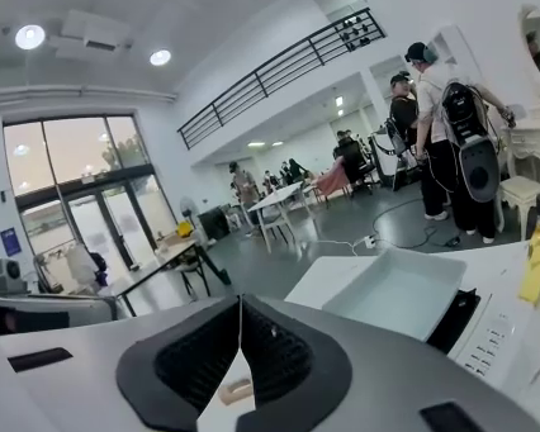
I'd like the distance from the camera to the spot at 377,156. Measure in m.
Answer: From the lens, the spot at 377,156 is about 3.32 meters away.
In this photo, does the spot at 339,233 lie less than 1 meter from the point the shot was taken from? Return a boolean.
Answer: False
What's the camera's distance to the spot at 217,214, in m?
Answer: The distance from the camera to the spot at 217,214 comes out to 5.05 meters.
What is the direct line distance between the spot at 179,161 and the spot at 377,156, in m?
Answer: distance from the spot at 179,161 to the spot at 377,156 is roughly 4.95 meters
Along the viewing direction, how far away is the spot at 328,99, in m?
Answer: The z-distance from the camera to the spot at 328,99 is 4.48 meters.
